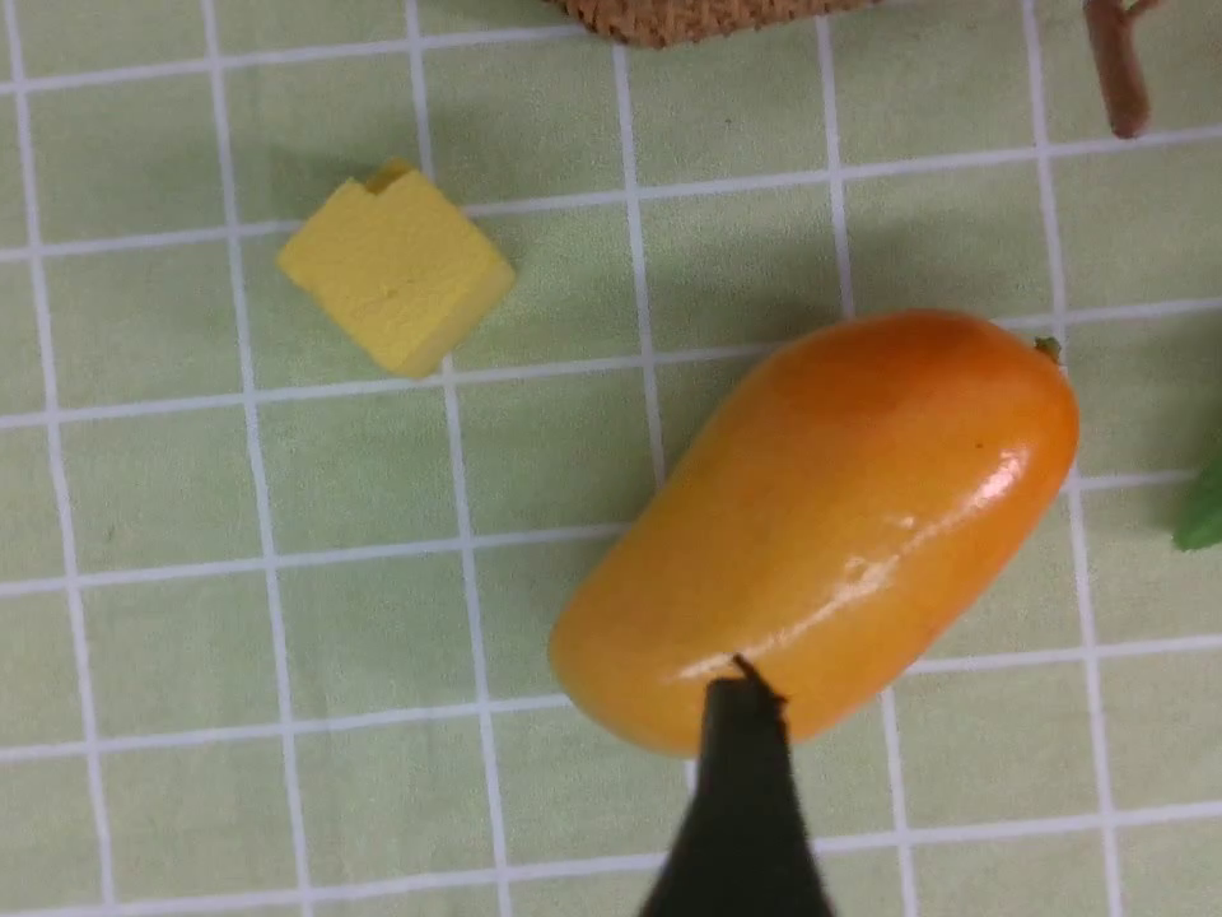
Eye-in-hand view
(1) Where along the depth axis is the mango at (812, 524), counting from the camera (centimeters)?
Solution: 22.1 cm
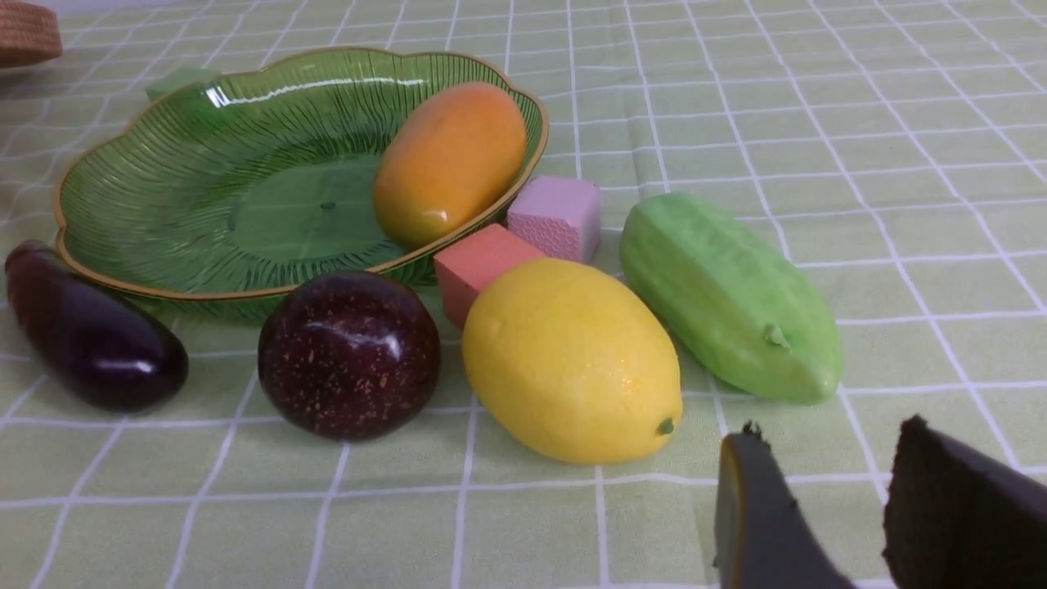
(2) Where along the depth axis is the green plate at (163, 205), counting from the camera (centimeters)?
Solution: 41.5 cm
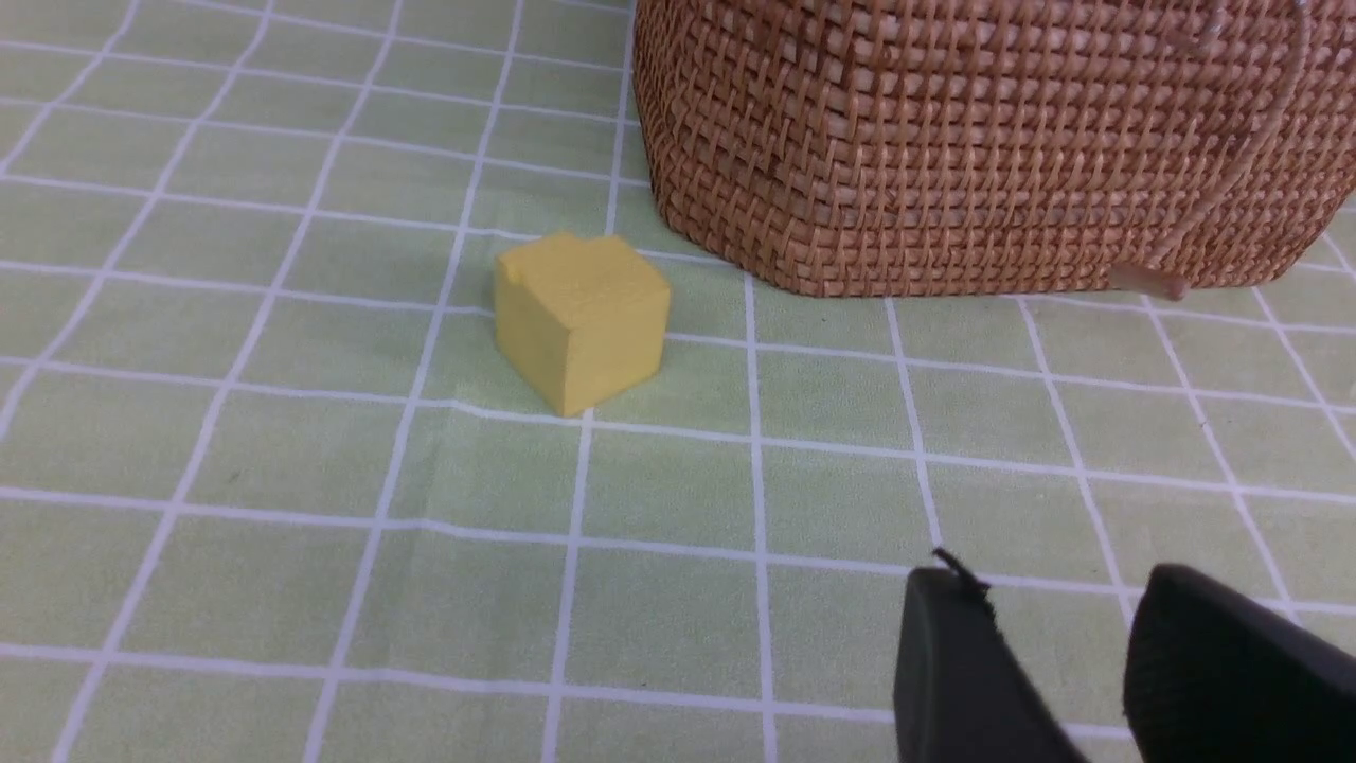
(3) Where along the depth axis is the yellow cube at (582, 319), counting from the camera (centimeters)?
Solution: 24.7 cm
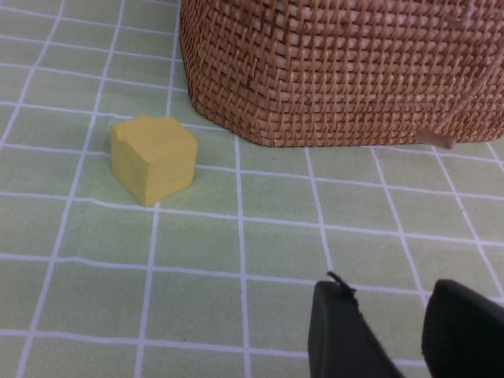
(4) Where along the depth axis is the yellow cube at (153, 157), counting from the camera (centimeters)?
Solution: 24.6 cm
